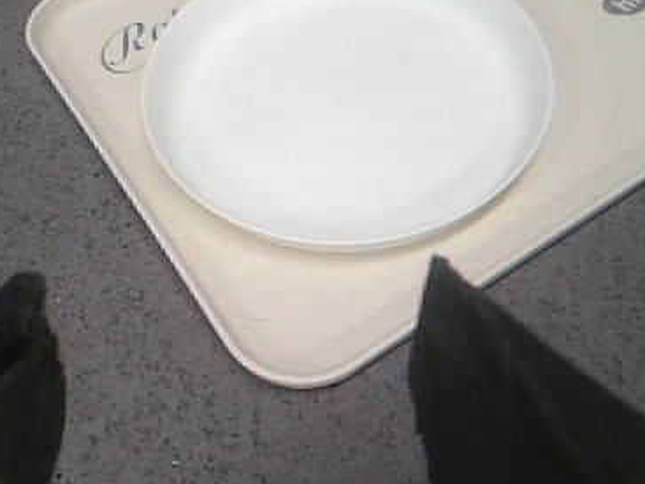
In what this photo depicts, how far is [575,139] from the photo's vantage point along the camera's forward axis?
38.6 cm

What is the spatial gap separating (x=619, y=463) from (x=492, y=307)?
1.10 inches

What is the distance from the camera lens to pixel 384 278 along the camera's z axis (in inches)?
13.89

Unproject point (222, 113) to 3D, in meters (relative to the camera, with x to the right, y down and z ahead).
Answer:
(-0.047, -0.060, 0.400)

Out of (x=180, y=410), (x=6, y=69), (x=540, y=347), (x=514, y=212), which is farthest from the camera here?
(x=6, y=69)

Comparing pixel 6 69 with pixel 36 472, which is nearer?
pixel 36 472

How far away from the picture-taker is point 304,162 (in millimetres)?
382

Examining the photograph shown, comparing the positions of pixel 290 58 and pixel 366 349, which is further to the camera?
pixel 290 58

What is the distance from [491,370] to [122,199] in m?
0.305

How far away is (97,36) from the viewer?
1.434 feet

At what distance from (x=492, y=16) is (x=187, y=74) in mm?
149

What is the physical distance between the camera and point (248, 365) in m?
0.327

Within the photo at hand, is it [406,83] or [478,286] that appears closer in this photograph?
[478,286]

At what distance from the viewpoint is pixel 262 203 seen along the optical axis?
371 millimetres

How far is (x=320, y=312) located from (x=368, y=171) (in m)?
0.069

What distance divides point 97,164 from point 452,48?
17.8 cm

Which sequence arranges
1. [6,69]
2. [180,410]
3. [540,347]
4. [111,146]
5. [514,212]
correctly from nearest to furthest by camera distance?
1. [540,347]
2. [180,410]
3. [514,212]
4. [111,146]
5. [6,69]

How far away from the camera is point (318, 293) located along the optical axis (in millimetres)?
351

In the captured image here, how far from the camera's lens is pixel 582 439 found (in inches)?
3.18

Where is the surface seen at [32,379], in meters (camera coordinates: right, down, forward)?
(-0.033, 0.015, 0.098)

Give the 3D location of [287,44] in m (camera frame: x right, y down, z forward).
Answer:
(-0.017, -0.098, 0.423)

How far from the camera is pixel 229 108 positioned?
0.402 metres

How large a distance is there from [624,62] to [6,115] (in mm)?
297
